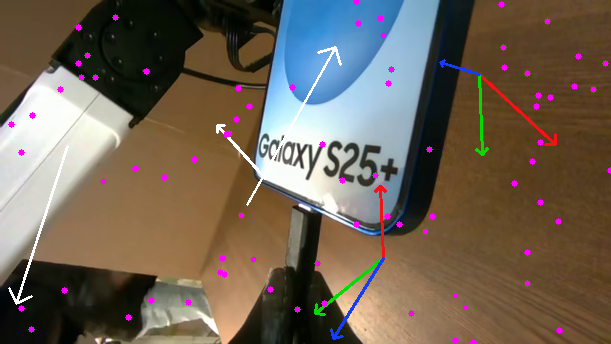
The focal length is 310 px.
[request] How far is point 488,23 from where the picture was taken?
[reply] 34.9 centimeters
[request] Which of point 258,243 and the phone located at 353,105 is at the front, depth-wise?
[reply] the phone located at 353,105
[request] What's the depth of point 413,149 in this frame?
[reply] 6.2 centimeters
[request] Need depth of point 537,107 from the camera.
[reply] 28.1 centimeters
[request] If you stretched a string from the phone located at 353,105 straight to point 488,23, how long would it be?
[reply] 36.9 centimeters
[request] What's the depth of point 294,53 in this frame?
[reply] 10.2 centimeters
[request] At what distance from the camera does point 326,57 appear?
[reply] 8.9 centimeters
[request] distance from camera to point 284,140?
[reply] 10.0 centimeters
